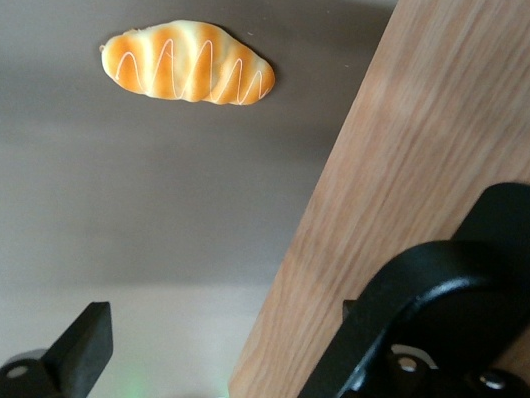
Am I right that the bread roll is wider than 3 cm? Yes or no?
Yes
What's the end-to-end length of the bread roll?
13.4 cm
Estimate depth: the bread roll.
29.1 cm
